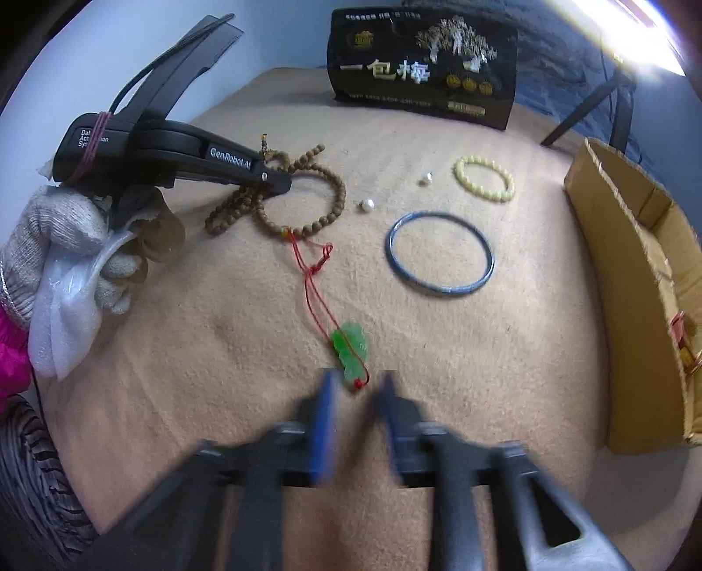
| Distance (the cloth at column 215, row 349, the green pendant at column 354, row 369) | 84 millimetres. |
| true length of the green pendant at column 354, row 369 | 31 millimetres. |
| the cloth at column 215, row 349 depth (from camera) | 145 millimetres. |
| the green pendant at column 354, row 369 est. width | 15 millimetres. |
